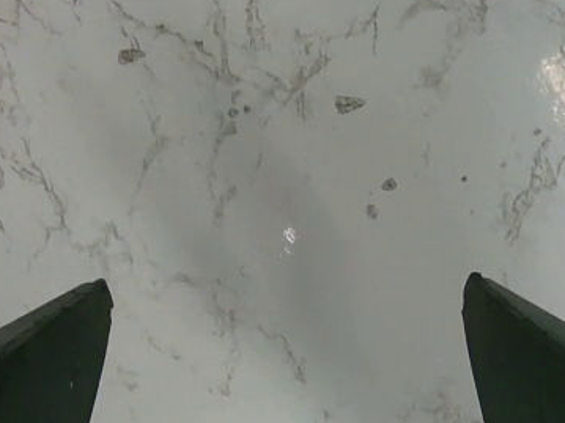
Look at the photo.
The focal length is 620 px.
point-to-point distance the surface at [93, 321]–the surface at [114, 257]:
11.3 centimetres.
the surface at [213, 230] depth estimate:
24.1 centimetres.
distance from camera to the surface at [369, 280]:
23.6 centimetres.
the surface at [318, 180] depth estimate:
23.4 centimetres.
